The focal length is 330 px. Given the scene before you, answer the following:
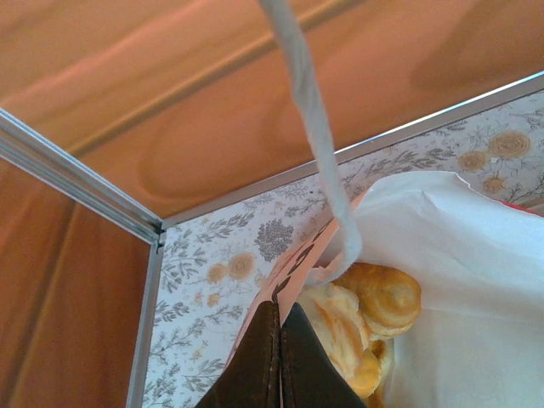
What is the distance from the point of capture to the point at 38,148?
17.78 inches

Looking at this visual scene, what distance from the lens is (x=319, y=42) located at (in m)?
0.379

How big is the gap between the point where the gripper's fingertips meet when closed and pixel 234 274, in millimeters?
370

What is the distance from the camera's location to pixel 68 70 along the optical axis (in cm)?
38.2

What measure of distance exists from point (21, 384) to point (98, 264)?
17.9cm

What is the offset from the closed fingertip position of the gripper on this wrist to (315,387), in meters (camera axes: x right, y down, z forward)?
(0.005, -0.003, -0.042)

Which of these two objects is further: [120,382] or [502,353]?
[120,382]

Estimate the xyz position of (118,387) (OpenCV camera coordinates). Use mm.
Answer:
(-221, 265, 472)

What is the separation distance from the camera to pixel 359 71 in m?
0.411

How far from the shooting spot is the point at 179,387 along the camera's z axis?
405 mm

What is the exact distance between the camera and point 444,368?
0.873 feet

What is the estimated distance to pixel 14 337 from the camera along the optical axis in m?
0.379

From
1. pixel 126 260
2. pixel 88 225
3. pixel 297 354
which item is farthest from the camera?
pixel 126 260

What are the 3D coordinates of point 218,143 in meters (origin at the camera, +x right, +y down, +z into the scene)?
(-0.080, -0.088, 0.489)

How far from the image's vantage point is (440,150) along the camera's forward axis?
16.09 inches

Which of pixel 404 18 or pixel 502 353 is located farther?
pixel 404 18

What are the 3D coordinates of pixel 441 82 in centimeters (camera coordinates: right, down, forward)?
(22.0, -15.7, 42.9)

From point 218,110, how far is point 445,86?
0.302 metres

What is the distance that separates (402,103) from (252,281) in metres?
0.315

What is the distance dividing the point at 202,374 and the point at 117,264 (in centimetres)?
24.7

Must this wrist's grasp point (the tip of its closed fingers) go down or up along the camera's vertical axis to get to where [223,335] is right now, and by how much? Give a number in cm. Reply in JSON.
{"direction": "down", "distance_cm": 13.3}

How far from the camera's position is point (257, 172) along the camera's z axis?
0.544m

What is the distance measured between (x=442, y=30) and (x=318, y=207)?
10.04 inches

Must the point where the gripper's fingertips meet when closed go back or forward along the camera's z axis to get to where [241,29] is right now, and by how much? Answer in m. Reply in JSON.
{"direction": "forward", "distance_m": 0.267}

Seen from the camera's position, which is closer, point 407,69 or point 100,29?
point 100,29

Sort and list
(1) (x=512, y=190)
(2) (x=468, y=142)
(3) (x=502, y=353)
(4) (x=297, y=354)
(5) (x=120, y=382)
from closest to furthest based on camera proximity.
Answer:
1. (4) (x=297, y=354)
2. (3) (x=502, y=353)
3. (1) (x=512, y=190)
4. (2) (x=468, y=142)
5. (5) (x=120, y=382)

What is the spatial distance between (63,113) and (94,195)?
14.4 cm
